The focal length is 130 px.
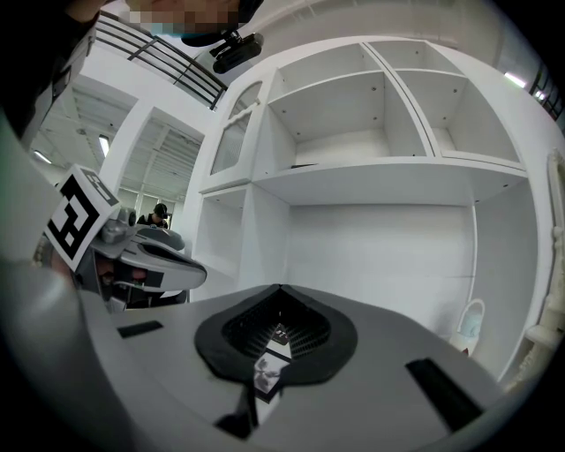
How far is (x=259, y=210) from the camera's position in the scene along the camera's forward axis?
37.7 centimetres

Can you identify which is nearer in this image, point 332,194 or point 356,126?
point 332,194

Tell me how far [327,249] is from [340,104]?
0.510 meters

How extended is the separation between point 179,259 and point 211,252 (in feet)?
1.325

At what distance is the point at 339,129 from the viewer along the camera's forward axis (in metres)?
0.448

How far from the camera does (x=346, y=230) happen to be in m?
0.440

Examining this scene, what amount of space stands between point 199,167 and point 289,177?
4.510ft

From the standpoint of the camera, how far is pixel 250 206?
13.48 inches

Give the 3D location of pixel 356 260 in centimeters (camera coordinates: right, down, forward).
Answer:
(24.7, 12.6, 40.8)

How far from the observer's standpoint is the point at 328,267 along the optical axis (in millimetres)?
452

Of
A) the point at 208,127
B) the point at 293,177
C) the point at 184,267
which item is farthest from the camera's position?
the point at 208,127

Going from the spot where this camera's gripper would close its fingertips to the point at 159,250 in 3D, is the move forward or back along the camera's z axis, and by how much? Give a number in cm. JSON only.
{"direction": "forward", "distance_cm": 3.1}

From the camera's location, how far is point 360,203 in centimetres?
40.3

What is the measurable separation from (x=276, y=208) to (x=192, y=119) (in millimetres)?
1885

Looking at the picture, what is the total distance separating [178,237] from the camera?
2.508ft

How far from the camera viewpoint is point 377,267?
37.0 centimetres

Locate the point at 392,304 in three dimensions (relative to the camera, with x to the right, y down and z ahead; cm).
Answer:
(35.3, 26.1, 32.0)

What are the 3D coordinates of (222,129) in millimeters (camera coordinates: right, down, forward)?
(-272, -422, 496)

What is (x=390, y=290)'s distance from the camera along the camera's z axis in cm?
33.4

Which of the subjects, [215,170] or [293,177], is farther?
[215,170]

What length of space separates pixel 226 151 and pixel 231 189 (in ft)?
0.586

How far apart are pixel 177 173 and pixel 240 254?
12.732 feet

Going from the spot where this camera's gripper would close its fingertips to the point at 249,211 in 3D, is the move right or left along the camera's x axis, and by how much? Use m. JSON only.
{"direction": "left", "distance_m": 0.080}

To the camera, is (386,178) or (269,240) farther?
(269,240)

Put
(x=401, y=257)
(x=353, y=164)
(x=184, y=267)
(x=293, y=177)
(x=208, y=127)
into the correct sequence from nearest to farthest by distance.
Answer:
(x=184, y=267)
(x=353, y=164)
(x=293, y=177)
(x=401, y=257)
(x=208, y=127)

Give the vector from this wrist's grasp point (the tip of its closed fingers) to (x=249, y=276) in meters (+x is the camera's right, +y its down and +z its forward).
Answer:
(-0.084, 0.093, 0.238)

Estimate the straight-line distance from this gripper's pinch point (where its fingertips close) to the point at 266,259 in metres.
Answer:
0.310
